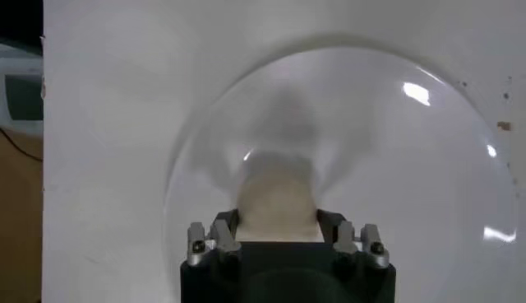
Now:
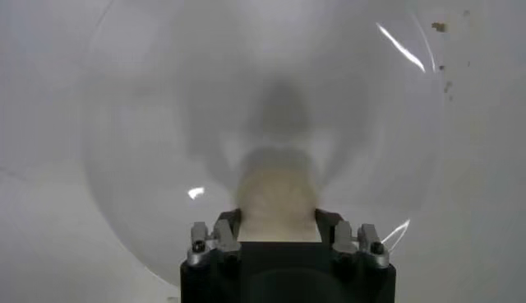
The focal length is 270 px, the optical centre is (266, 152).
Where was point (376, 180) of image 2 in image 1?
[442, 277]
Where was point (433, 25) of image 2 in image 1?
[499, 123]
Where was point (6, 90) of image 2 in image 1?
[100, 187]
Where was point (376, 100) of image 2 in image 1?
[442, 199]
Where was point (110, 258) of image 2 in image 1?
out of view
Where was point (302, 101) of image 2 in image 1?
[370, 200]
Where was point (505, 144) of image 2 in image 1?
out of view
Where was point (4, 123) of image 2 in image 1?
[96, 216]
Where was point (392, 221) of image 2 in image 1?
out of view
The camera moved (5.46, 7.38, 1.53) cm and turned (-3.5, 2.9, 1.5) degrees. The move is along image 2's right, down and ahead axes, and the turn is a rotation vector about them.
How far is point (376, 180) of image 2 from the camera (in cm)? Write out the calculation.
Match in image 1: (442, 277)
Lens distortion: small
Without the rotation = (442, 277) rotated by (3.5, -2.9, -1.5) degrees = (422, 250)
Disparity in y = 250 − 180 = 70 px
Pixels from centre = 250 − 152 = 98 px
Depth = (focal length × move down − pixels from centre × move ahead) / disparity = (270 × 7.38 − 98 × 1.53) / 70 = (1992.6 − 149.94) / 70 = 1842.66 / 70 = 26.3 cm
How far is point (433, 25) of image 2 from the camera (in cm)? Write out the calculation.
Match in image 1: (499, 123)
Lens distortion: small
Without the rotation = (499, 123) rotated by (3.5, -2.9, -1.5) degrees = (477, 102)
Disparity in y = 102 − 25 = 77 px
Pixels from centre = 102 − 152 = -50 px
Depth = (focal length × move down − pixels from centre × move ahead) / disparity = (270 × 7.38 − (-50) × 1.53) / 77 = (1992.6 − (-76.5)) / 77 = 2069.1 / 77 = 26.9 cm
